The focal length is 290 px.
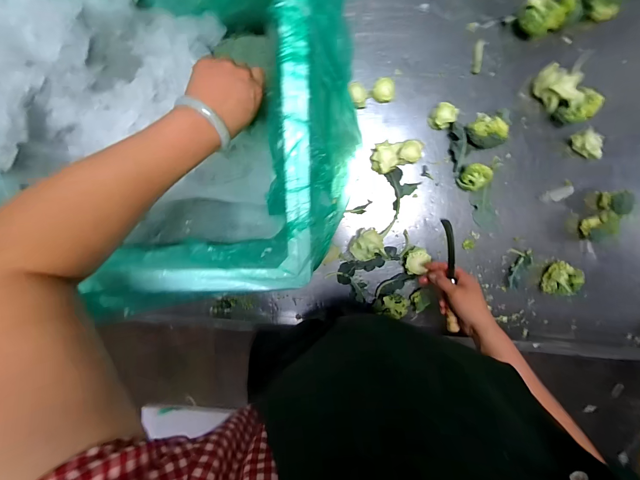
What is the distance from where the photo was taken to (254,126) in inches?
19.08

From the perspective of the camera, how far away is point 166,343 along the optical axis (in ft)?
4.617

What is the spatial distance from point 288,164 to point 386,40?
39.9cm

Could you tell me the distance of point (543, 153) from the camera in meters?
0.596

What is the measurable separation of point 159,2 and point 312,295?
54.9 cm

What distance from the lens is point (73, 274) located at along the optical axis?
23.7 centimetres

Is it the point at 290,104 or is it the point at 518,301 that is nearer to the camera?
the point at 290,104

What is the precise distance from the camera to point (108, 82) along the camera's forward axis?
1.270 ft

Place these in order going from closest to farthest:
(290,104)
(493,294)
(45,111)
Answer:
(290,104) < (45,111) < (493,294)

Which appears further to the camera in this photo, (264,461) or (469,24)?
(469,24)

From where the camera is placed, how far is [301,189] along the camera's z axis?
35.5cm

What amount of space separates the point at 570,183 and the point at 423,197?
295 mm

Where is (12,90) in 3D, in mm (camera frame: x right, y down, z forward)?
(-364, -176, 346)

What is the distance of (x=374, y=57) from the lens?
22.37 inches

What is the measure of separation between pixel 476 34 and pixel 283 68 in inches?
17.76

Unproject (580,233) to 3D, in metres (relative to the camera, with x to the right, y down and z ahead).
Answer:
(0.537, -0.013, 0.602)

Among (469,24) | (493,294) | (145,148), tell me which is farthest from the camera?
(493,294)

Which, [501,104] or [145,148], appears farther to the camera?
[501,104]

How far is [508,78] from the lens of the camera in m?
0.570

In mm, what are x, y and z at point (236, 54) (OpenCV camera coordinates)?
(-125, -277, 436)

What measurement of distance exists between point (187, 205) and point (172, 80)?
0.186 metres

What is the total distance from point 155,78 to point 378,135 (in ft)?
1.321

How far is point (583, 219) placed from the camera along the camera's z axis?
1.976ft
